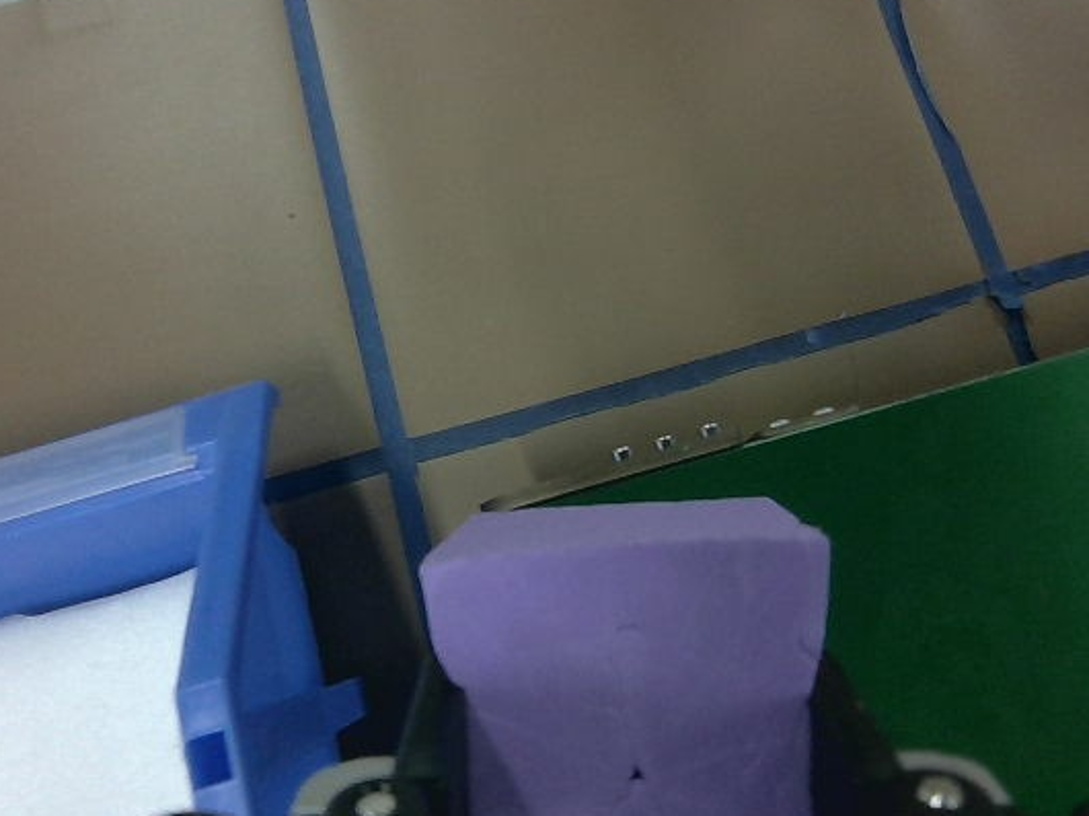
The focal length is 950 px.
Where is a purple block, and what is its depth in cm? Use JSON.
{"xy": [631, 646], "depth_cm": 13.9}
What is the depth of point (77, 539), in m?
0.291
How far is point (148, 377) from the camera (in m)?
0.361
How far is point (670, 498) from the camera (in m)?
0.274
